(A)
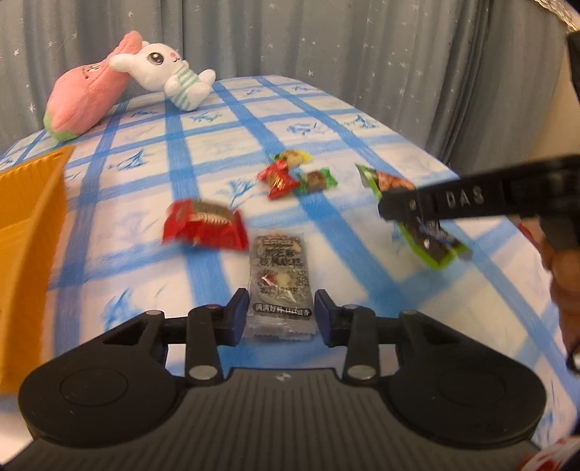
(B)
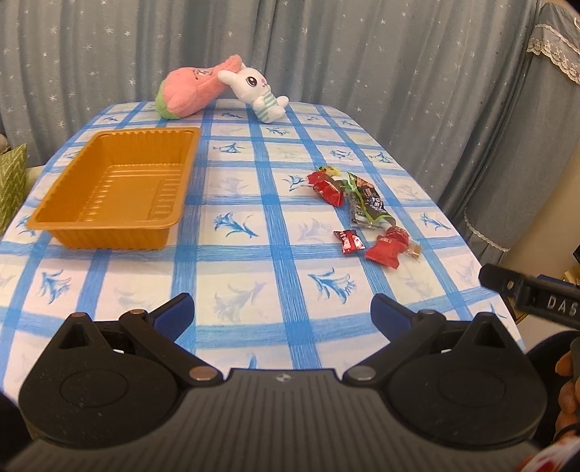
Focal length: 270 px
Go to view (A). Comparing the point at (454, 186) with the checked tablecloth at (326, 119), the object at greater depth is the checked tablecloth at (326, 119).
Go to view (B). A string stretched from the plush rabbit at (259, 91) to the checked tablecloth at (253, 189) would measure 0.314 m.
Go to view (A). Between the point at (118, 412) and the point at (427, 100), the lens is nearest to the point at (118, 412).
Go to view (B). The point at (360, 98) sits 0.927 m from the camera.
